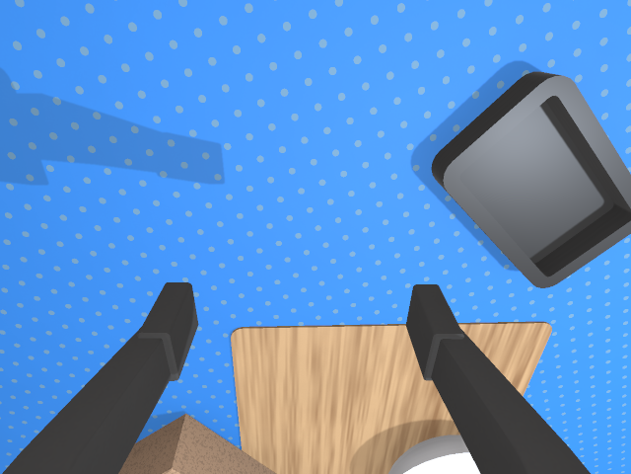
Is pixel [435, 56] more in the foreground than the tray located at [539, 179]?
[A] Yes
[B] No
[A]
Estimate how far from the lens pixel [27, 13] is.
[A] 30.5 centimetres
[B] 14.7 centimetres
[B]
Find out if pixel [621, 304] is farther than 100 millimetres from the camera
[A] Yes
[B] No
[A]
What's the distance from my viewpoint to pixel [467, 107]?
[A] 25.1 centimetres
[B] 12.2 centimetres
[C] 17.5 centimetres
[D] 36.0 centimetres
[C]
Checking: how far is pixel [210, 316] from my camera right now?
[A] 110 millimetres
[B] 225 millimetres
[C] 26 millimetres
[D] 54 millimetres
[B]
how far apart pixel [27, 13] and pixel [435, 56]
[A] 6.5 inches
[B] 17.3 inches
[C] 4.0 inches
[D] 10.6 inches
[A]
